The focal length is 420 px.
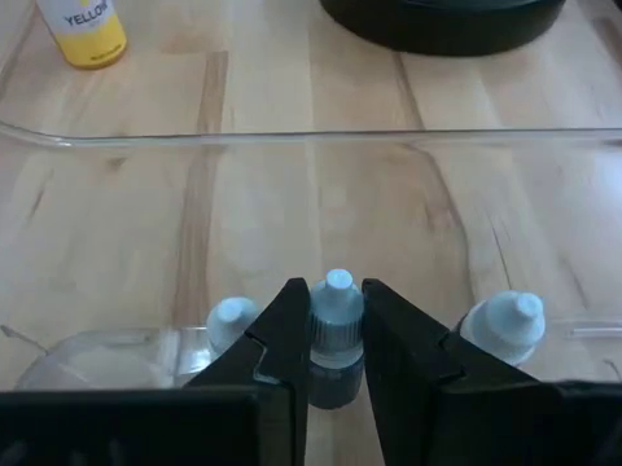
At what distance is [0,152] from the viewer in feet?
0.629

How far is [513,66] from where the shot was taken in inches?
8.74

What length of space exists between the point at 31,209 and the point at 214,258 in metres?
0.084

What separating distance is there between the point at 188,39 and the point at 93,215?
0.400ft

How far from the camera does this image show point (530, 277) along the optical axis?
0.158 meters

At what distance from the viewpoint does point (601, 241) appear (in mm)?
166

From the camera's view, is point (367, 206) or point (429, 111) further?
point (429, 111)

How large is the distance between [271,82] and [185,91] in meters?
0.044

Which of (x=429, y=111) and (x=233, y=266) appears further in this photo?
(x=429, y=111)

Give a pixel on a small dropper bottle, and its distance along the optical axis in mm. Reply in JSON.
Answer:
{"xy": [336, 322], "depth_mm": 91}

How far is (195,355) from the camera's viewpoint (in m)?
0.143

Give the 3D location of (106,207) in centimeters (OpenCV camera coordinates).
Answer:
(-8.6, -1.1, 17.5)

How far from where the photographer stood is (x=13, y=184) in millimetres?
182

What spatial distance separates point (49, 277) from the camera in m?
0.158

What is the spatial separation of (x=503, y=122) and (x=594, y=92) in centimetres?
5.4

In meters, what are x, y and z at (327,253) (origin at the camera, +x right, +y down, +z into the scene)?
(0.006, 0.008, 0.164)

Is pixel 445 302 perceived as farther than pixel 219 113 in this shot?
No

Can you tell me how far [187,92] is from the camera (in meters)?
0.213
